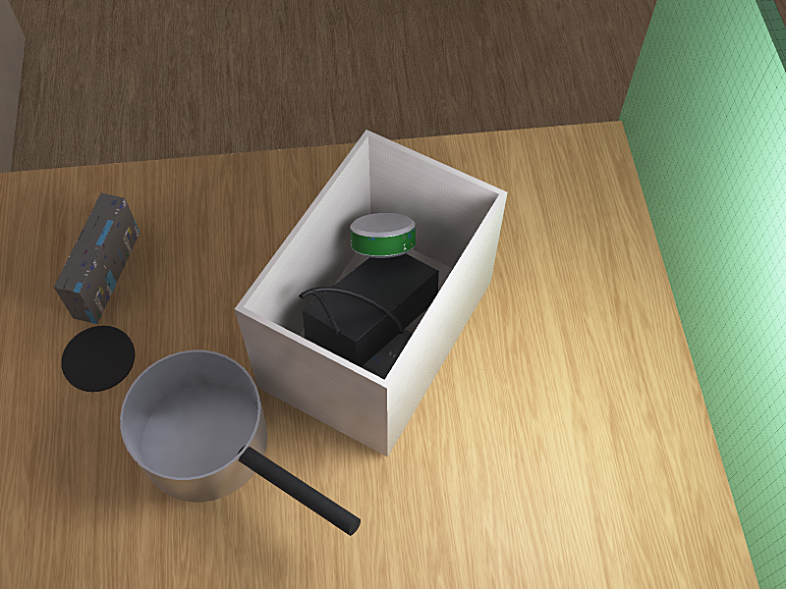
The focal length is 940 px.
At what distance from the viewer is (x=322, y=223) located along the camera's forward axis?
118.2 centimetres

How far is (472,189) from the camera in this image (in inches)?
46.04

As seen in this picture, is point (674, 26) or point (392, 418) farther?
point (674, 26)

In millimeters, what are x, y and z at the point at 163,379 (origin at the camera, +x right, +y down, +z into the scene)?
(-296, 110, 1207)

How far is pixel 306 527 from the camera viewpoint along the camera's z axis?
1.165 metres

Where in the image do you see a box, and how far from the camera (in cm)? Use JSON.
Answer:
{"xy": [97, 258], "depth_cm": 125.9}

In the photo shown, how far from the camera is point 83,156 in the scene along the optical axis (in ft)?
8.122

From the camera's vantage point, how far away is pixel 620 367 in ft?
4.181

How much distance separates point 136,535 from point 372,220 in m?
0.497

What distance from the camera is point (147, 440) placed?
3.991 ft

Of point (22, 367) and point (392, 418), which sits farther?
point (22, 367)

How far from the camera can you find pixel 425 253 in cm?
135.4

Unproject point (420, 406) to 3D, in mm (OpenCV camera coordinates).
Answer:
(36, 150, 1245)

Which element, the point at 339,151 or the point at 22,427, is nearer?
the point at 22,427

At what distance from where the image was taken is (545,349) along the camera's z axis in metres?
1.287

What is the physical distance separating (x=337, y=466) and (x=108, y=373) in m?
0.338

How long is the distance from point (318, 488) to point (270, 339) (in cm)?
22.7

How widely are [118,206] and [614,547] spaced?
79.6 centimetres
